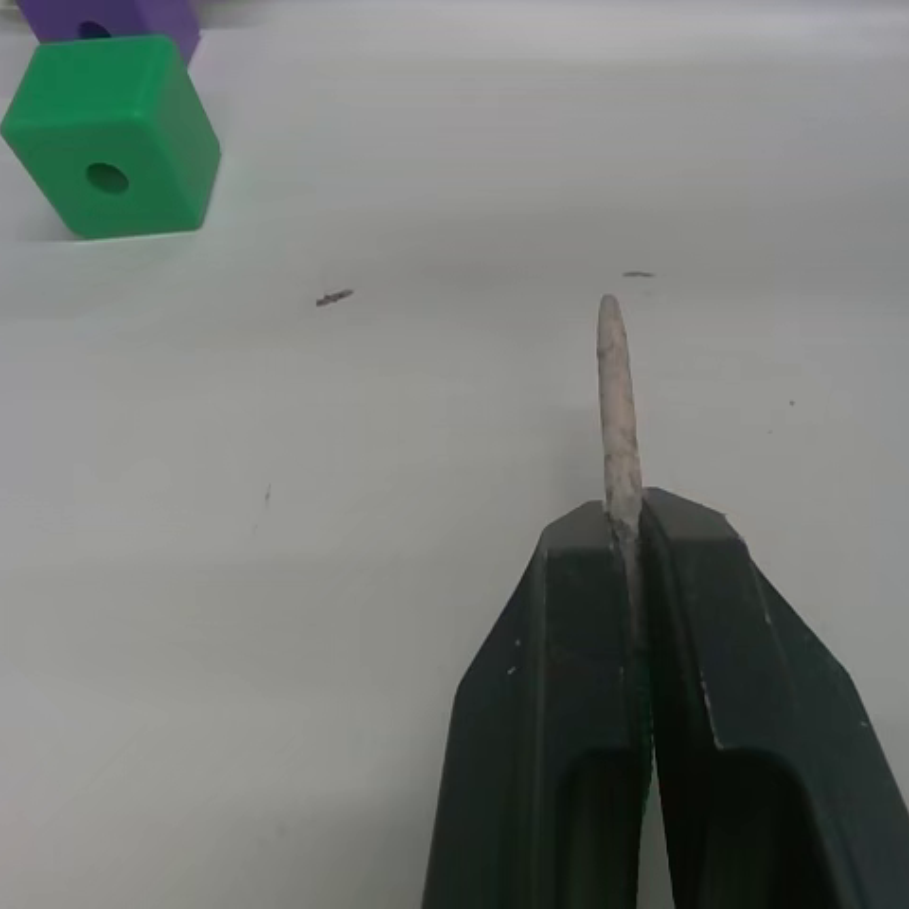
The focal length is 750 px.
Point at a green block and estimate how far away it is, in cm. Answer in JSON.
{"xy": [106, 124], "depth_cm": 14.2}
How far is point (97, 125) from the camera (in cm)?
14.2
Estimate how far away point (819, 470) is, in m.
0.125
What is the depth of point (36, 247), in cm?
16.3
